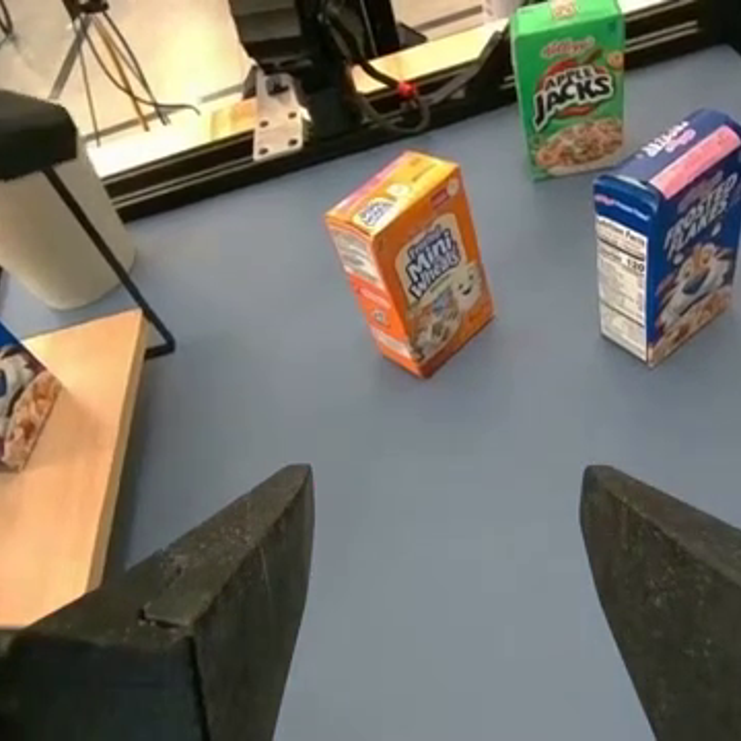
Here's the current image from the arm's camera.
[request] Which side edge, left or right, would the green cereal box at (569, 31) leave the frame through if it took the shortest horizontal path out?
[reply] right
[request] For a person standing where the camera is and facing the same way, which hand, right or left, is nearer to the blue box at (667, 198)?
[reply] right
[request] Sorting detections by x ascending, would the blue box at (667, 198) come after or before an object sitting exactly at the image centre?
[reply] after
